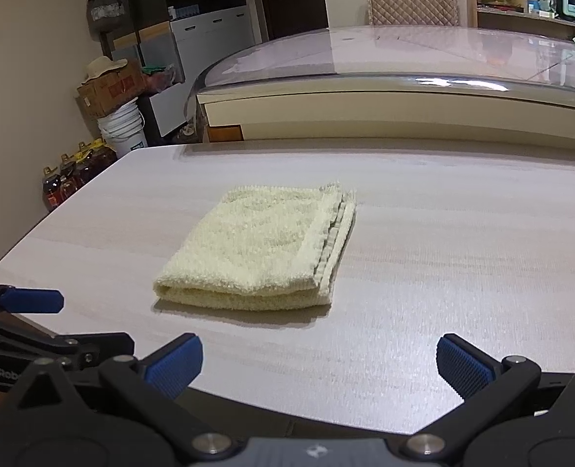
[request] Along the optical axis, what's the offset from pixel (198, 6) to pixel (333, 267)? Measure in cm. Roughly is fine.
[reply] -253 cm
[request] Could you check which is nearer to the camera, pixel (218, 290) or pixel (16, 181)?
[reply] pixel (218, 290)
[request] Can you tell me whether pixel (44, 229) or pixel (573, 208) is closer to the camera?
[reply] pixel (573, 208)
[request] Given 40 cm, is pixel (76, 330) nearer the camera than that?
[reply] yes
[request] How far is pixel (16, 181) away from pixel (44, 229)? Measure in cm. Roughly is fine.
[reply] 180 cm
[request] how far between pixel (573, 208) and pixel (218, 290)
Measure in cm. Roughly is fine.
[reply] 34 cm
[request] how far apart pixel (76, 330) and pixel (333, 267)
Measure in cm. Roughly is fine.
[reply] 23 cm
